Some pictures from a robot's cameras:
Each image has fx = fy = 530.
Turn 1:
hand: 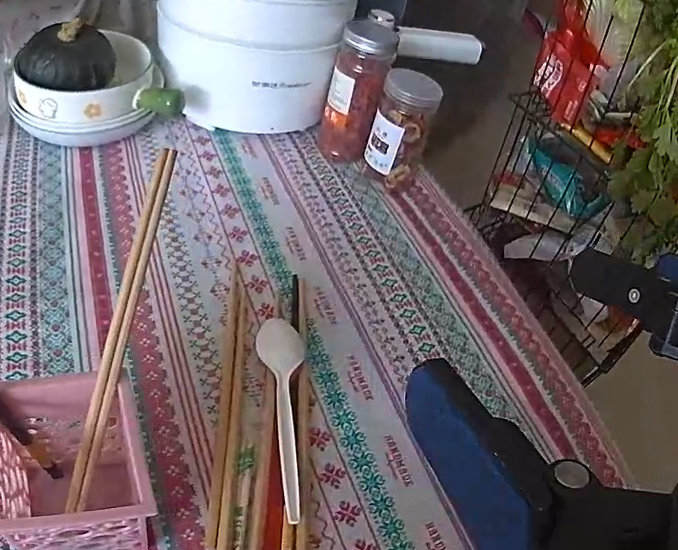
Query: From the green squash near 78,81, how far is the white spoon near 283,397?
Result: 35.7 cm
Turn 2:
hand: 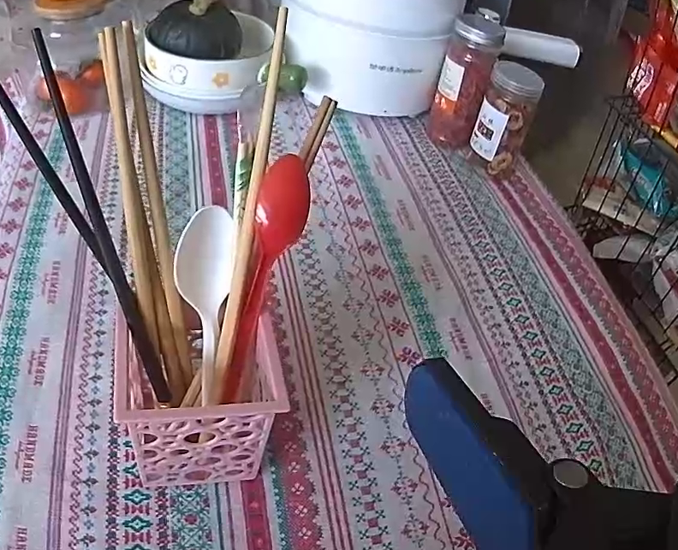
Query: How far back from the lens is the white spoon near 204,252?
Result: 25.4 cm
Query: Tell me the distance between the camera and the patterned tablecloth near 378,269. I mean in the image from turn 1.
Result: 48.3 cm
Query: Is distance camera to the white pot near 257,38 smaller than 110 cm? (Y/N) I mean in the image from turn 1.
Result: Y
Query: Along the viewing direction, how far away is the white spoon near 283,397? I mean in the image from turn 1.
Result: 35.7 cm
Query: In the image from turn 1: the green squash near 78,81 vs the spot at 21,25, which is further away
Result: The spot at 21,25
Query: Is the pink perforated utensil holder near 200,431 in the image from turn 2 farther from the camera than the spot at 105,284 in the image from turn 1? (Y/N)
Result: N
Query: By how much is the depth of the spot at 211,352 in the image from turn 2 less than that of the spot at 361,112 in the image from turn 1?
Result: 27.2 cm
